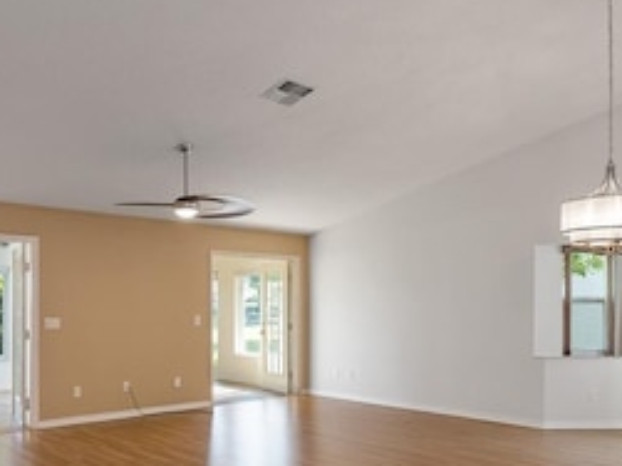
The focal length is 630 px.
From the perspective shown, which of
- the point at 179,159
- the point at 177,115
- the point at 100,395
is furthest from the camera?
the point at 100,395

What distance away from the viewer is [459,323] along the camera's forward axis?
25.6ft

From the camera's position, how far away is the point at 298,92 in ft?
16.9

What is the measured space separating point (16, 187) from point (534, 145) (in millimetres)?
5529

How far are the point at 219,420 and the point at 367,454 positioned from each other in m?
2.47

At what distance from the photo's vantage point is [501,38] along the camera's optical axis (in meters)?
4.93

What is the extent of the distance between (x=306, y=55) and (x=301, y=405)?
5372 mm

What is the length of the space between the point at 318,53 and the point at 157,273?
450 cm

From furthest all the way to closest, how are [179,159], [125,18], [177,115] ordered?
[179,159], [177,115], [125,18]

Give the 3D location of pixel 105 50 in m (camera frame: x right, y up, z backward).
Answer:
(-1.31, 1.12, -4.12)

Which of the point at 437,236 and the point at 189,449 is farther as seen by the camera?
the point at 437,236

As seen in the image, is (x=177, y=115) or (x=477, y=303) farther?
(x=477, y=303)

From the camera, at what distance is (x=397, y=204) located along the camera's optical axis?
8.73m

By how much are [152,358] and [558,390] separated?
4.91 metres

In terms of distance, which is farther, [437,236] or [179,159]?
[437,236]

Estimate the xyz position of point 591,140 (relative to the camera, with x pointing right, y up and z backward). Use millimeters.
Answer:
(2865, 900, -6859)

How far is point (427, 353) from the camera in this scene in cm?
813

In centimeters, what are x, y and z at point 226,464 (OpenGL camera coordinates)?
(-74, -202, -522)

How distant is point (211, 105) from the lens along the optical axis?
508 cm

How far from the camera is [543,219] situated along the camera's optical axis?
23.5 feet

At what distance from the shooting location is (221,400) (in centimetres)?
897

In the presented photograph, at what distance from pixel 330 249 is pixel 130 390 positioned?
12.0 feet

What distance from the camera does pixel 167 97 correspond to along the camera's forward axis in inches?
191
